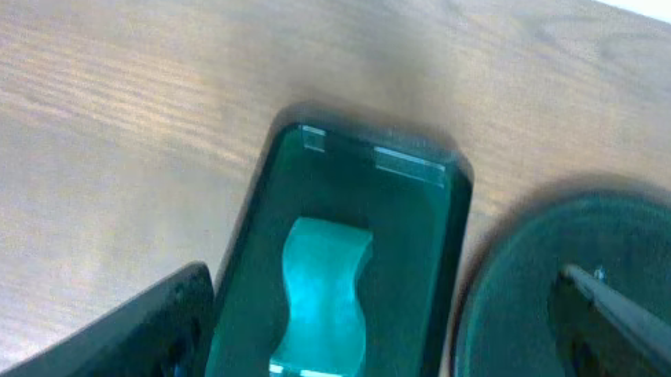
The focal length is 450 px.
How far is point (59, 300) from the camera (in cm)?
34.7
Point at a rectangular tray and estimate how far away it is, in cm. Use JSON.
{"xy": [380, 344], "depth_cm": 37.4}
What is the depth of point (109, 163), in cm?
38.9
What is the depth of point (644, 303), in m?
0.43
